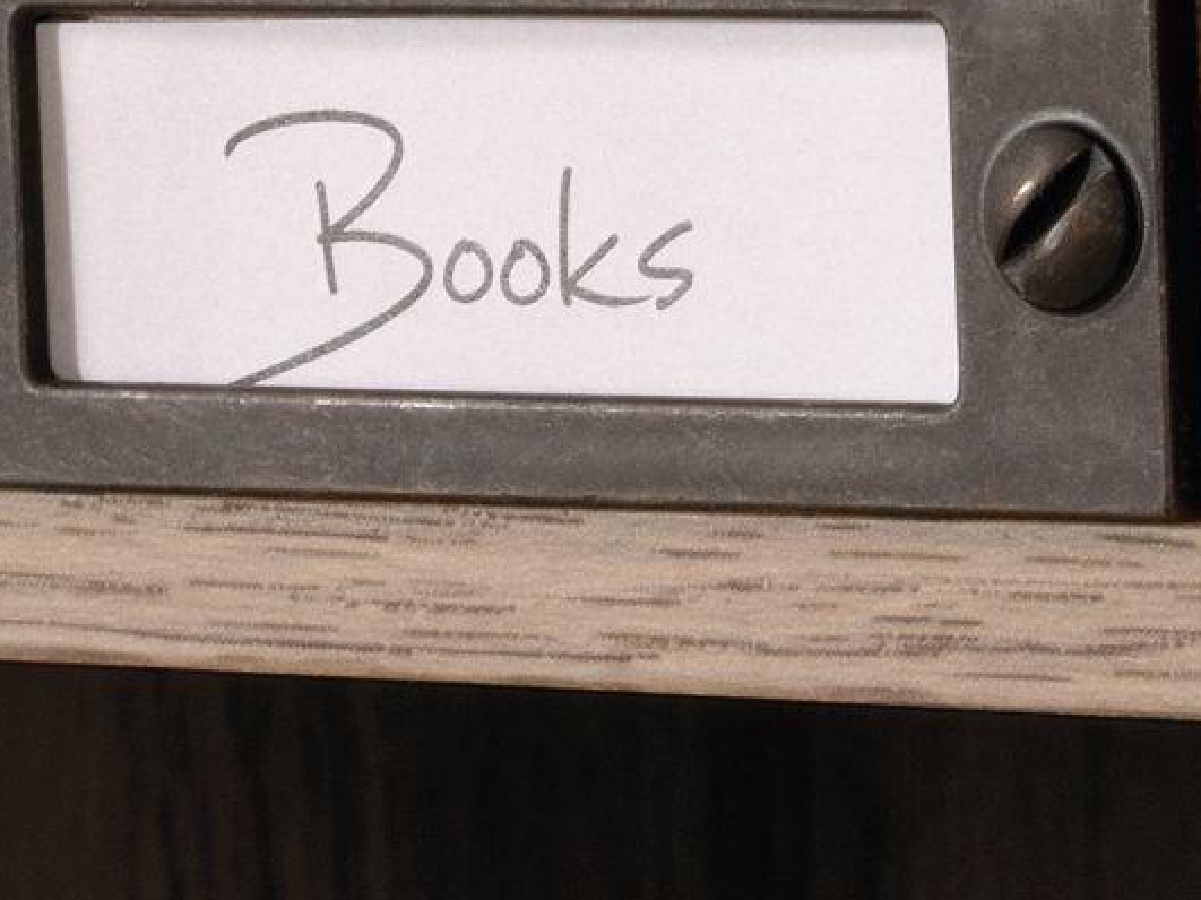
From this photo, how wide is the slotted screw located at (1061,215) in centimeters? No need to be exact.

1cm

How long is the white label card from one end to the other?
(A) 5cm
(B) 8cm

(A) 5cm

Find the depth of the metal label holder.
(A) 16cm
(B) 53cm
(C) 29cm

(C) 29cm

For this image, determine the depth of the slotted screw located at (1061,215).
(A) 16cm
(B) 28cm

(B) 28cm

